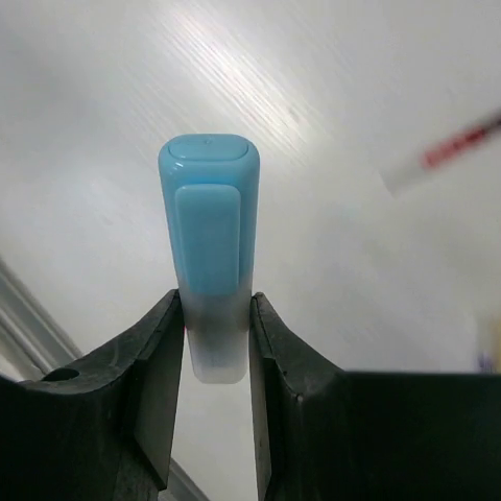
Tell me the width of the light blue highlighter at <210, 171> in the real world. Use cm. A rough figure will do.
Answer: 2 cm
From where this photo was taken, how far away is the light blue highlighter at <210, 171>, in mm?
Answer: 88 mm
